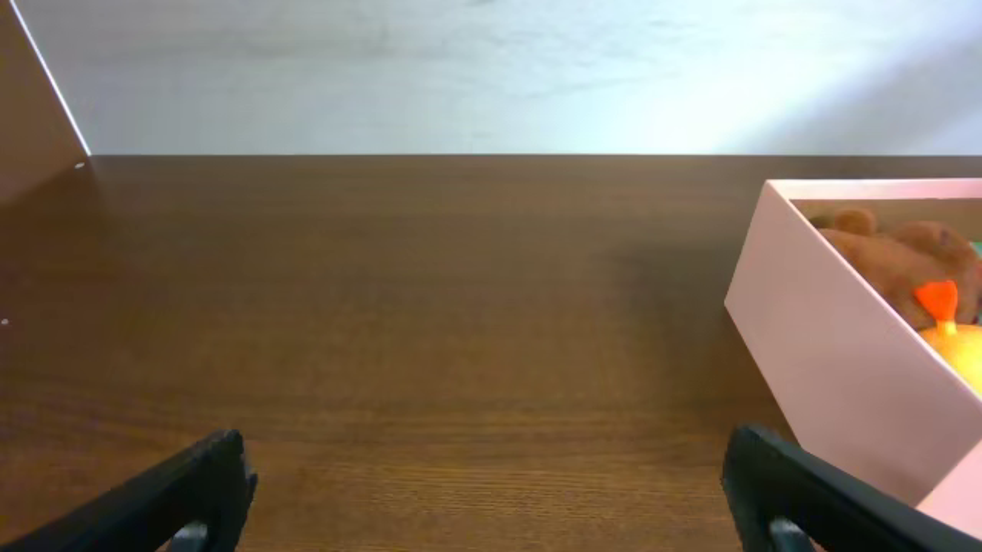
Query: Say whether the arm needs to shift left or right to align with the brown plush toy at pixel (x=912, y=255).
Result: right
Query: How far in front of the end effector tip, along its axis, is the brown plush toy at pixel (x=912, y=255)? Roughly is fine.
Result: around 7 inches
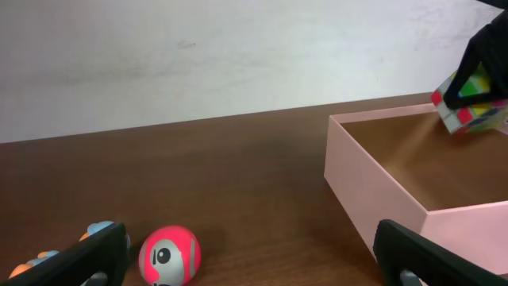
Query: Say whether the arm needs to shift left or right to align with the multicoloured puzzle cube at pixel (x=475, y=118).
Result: right
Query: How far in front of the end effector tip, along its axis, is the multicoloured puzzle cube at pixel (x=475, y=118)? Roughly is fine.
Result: around 7 inches
